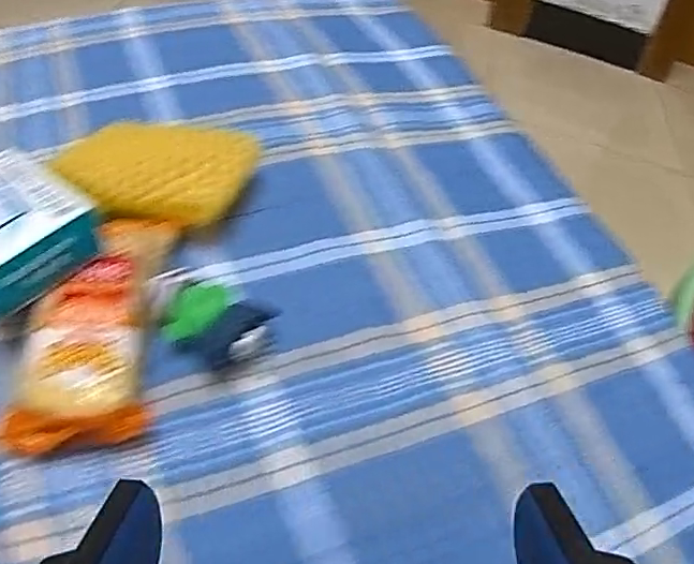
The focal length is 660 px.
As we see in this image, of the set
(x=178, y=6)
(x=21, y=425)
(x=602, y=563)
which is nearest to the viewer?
(x=602, y=563)

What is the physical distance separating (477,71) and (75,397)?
1531mm

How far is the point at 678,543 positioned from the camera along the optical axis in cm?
19.6

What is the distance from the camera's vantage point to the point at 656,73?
5.631 feet

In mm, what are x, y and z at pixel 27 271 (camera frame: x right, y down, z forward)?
(-106, -4, 201)

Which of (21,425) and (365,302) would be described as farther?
(365,302)

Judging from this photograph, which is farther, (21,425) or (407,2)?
(407,2)

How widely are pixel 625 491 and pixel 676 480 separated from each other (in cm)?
2.4

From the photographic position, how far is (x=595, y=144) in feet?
4.64

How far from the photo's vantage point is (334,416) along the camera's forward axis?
218 mm

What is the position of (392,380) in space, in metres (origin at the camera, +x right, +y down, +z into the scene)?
(0.016, 0.034, 0.230)

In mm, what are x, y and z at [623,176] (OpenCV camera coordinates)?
(605, -237, 1346)

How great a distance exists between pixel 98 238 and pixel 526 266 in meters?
0.17

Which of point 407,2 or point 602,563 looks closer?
point 602,563

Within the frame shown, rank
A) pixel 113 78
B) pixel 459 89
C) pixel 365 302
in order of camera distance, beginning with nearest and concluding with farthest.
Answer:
pixel 365 302 → pixel 113 78 → pixel 459 89

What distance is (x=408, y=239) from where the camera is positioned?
0.28 metres

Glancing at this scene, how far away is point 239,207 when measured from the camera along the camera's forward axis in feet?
0.92

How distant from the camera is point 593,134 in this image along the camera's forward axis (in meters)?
1.44

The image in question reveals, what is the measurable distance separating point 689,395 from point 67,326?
9.32 inches

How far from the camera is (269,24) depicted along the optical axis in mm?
404

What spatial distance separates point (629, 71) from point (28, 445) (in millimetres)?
1907

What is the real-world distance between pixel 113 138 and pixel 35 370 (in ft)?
0.40

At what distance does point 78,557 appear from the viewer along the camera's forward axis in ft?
0.29
